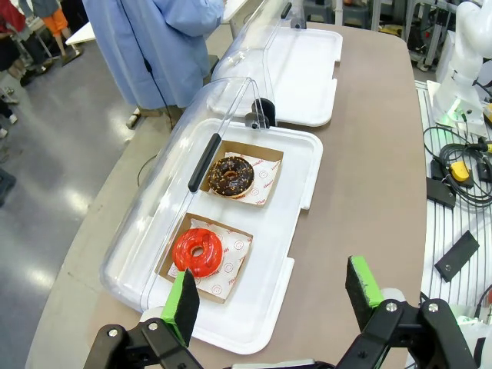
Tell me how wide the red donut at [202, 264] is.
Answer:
Approximately 9.1 centimetres.
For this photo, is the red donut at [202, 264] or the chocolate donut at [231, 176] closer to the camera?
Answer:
The red donut.
